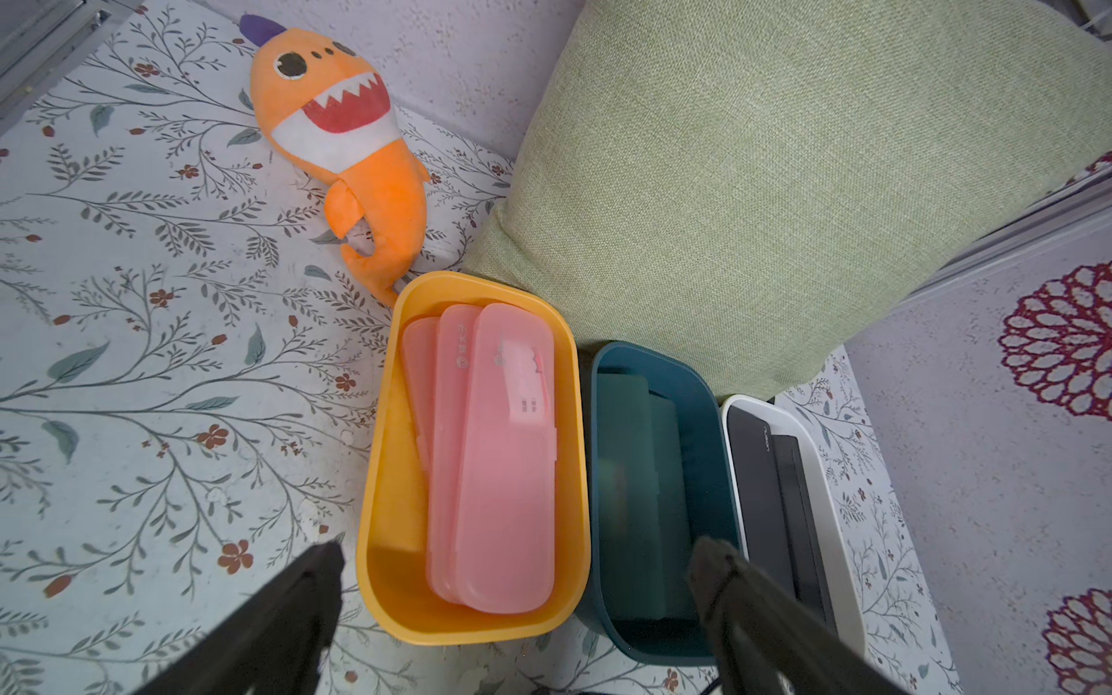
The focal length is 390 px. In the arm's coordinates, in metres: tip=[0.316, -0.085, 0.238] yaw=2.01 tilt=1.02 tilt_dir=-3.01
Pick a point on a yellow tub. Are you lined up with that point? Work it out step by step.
Yellow tub: at (411, 611)
Spot straight below the gripper: (387, 562)
Error right in the picture ≈ 0.013 m
Error up in the picture ≈ -0.026 m
Picture right, in the arm's axes = (cos(yaw), sin(yaw)) = (cos(2.01), sin(2.01)) = (-0.425, 0.905)
Picture up, in the arm's axes = (-sin(yaw), cos(yaw)) = (-0.905, -0.425)
Move = error right · picture right + error up · picture up = 0.013 · (-0.425, 0.905) + (-0.026) · (-0.905, -0.425) = (0.018, 0.023) m
New position = tip + move = (0.316, -0.085) + (0.018, 0.023) = (0.334, -0.062) m
Length of the move = √(0.018² + 0.023²) = 0.029 m
Lined up (within 0.02 m)? 0.029 ≥ 0.02, so no
